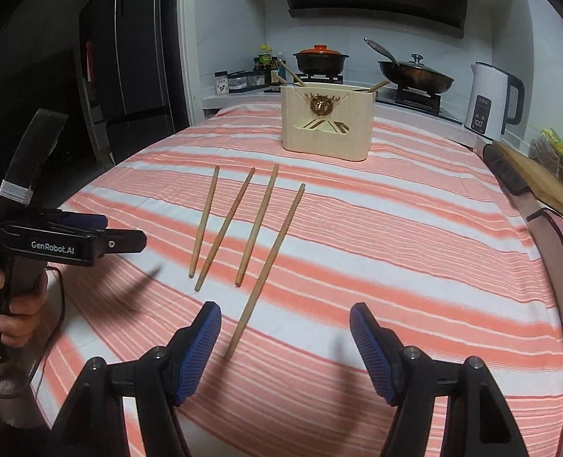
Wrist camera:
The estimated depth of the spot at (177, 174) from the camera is 37.7 centimeters.
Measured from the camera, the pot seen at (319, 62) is 79.6 centimeters away.
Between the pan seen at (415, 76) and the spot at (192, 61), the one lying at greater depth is the spot at (192, 61).
